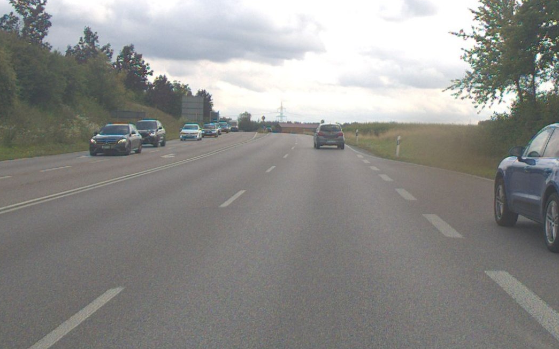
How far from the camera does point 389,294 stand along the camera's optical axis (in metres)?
7.85

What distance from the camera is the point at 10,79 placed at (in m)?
49.6

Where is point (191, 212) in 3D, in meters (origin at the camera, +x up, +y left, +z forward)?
(-0.62, 1.51, 15.03)

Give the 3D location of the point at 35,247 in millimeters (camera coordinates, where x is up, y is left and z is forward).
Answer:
(-848, 2991, 10963)

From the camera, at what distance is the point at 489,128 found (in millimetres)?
40116

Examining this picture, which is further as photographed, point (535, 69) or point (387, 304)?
point (535, 69)

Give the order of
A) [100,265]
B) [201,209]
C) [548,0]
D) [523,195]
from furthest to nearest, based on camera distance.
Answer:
[548,0] → [201,209] → [523,195] → [100,265]

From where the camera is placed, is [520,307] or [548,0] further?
[548,0]

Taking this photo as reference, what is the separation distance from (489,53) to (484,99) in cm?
234

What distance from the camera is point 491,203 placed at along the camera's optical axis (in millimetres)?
17315

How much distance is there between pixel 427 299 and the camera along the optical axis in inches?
300

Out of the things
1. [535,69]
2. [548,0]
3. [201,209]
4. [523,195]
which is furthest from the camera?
[535,69]

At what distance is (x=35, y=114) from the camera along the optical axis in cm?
5660

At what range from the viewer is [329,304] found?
293 inches

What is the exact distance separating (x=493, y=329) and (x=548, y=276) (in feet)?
9.26

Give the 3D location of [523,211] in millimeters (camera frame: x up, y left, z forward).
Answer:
(-531, -3622, 12646)

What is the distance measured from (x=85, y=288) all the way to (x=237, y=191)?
11202 mm

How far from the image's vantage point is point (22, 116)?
5299 centimetres

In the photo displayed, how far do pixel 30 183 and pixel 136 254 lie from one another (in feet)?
44.4

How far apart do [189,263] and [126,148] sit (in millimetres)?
33385

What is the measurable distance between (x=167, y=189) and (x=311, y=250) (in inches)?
407

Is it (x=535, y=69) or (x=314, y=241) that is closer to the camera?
(x=314, y=241)

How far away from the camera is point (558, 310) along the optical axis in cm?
715
